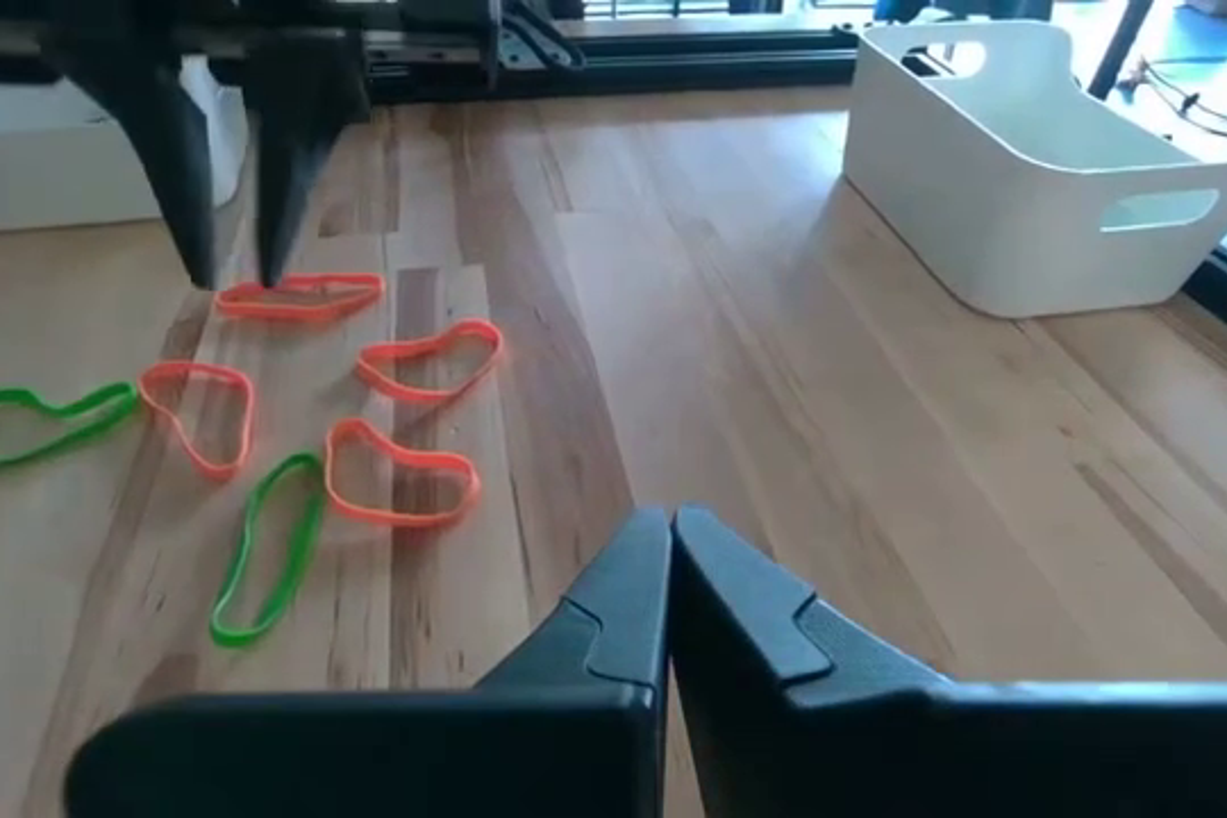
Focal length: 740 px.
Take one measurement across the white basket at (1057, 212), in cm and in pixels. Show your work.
Physical span: about 19.8 cm
Opposite edges: (854, 88), (1201, 258)
Apparent span = sqrt((1201 - 854)^2 + (258 - 88)^2) = 386 px
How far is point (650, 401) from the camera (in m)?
0.314
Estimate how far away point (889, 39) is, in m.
0.438
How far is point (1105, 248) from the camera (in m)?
0.336
